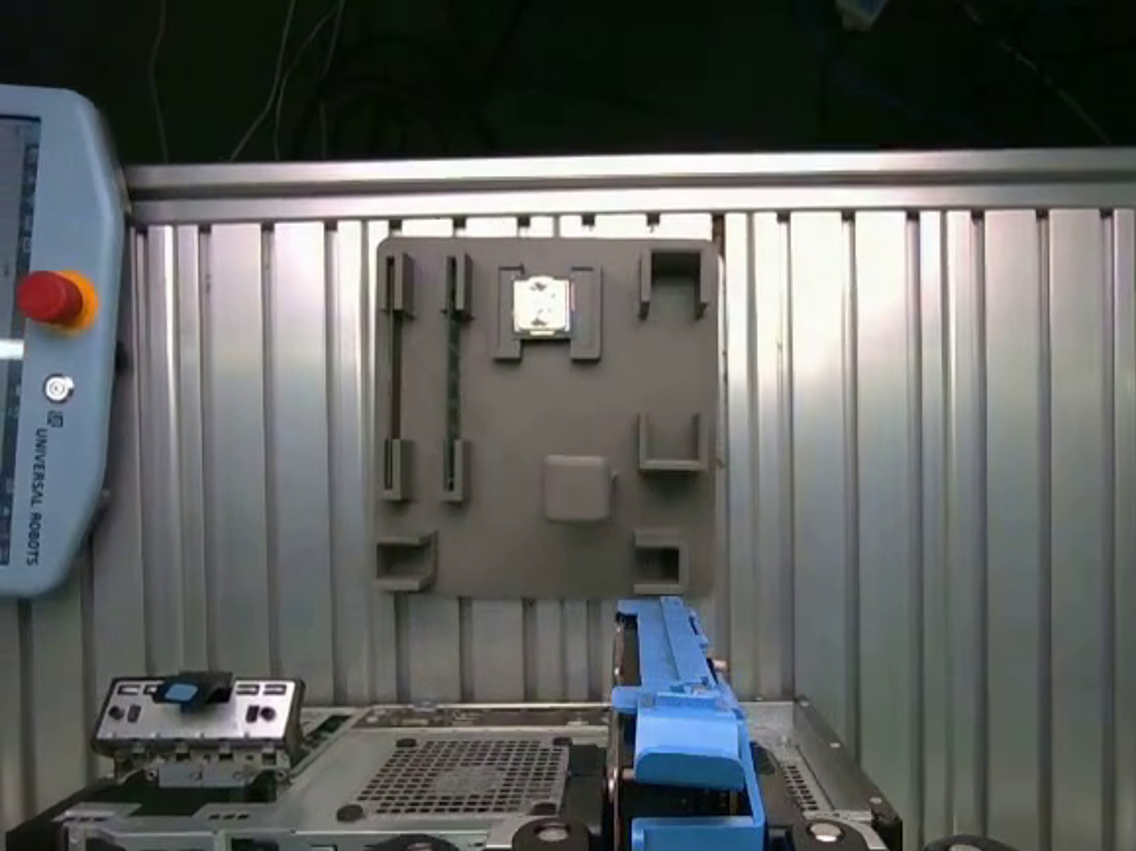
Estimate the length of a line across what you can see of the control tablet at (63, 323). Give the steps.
Real span ≈ 28.3 cm
Edges: (63, 91), (63, 579)
Span in the image = 579 - 91 = 488 px
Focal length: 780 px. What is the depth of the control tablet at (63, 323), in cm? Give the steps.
Depth = focal length × real span / span in the image = 780 × 28.3 / 488 = 45.2 cm
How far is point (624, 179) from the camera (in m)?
0.477
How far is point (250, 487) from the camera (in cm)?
48.1
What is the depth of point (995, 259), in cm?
47.5
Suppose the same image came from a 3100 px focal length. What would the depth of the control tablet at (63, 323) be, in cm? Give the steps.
Depth = focal length × real span / span in the image = 3100 × 28.3 / 488 = 179.8 cm
